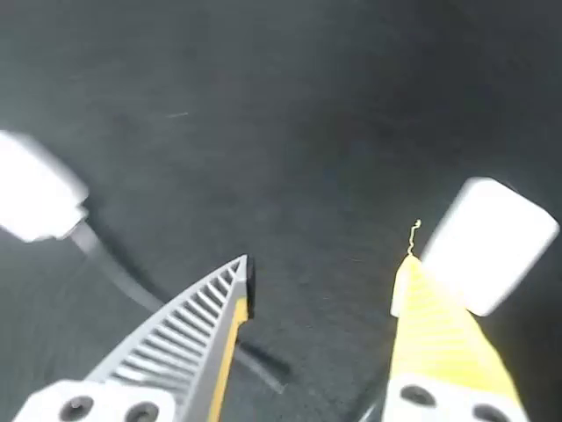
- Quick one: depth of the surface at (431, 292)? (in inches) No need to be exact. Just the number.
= 4
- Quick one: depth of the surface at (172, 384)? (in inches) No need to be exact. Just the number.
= 3
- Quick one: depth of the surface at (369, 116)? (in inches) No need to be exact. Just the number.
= 7
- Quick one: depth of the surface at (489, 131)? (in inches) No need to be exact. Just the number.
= 7
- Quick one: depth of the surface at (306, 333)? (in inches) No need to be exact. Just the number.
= 8
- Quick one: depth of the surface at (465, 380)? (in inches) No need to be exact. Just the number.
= 3
